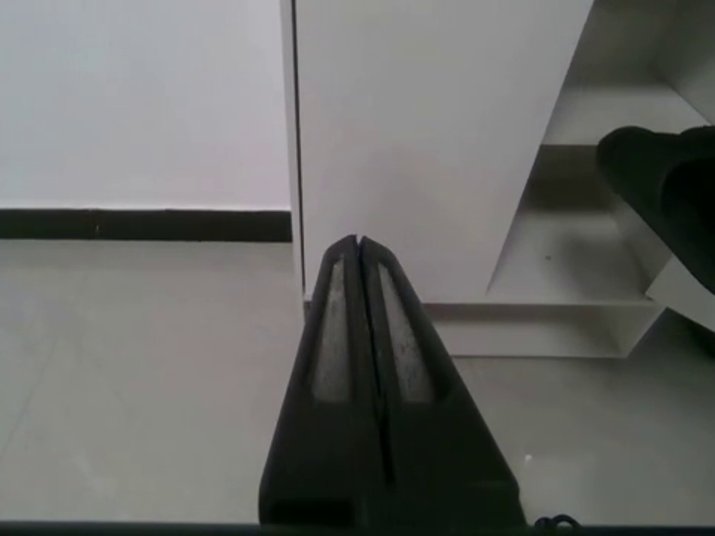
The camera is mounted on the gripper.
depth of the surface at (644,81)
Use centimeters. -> Approx. 75.2 cm
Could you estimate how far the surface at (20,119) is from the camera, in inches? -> Approx. 31.0 in
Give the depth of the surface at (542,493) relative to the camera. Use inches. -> Approx. 28.8 in
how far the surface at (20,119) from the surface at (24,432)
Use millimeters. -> Approx. 523 mm
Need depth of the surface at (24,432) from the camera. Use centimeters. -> Approx. 70.3 cm
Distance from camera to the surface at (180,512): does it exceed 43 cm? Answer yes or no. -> Yes
